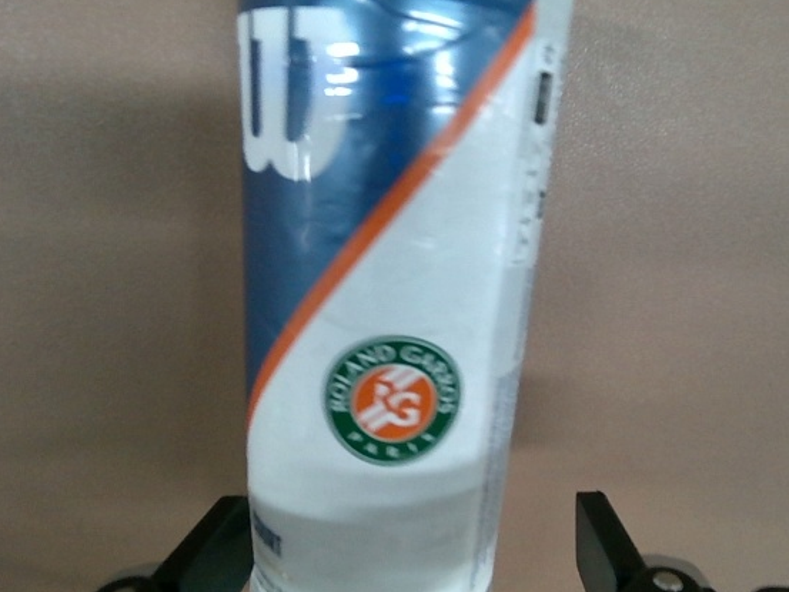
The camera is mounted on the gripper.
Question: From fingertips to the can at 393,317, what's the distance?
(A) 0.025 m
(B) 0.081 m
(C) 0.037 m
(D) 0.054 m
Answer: (B) 0.081 m

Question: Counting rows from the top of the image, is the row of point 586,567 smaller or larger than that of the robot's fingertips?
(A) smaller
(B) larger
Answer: (B) larger

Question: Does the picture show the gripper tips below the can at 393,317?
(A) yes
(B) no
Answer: (A) yes

